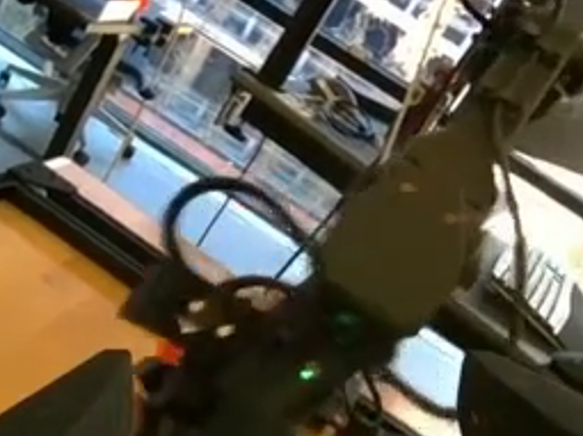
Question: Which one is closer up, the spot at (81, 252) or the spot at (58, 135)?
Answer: The spot at (81, 252) is nearer.

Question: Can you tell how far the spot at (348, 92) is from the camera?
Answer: 4.8 feet or so.

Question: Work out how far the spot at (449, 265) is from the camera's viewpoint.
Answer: It's roughly 1.1 feet from the lens.

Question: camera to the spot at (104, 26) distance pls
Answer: Estimated at 6.8 feet.

